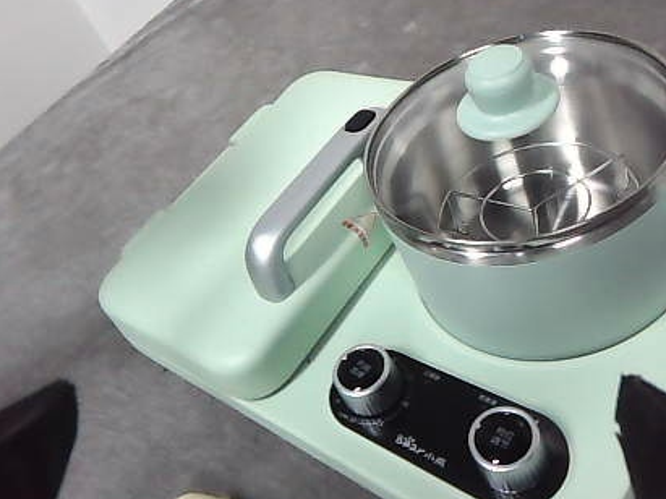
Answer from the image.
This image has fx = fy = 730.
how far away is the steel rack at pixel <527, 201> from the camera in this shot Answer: 37.3 centimeters.
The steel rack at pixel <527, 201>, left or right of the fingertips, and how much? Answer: Right by 9.3 centimeters.
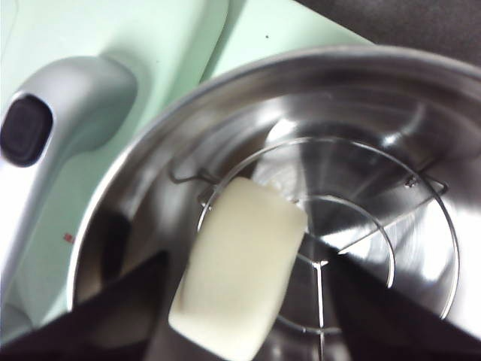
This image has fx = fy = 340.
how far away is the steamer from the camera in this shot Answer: 11.1 centimeters.
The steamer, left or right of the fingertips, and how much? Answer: Right by 3.6 centimeters.
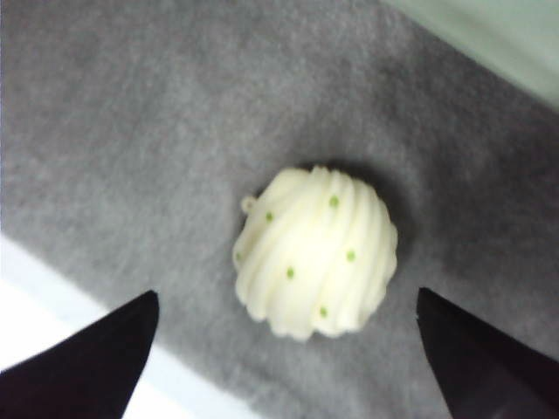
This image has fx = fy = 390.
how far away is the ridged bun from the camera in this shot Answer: 12.1 centimeters.
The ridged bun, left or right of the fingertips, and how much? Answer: Right by 0.8 centimeters.
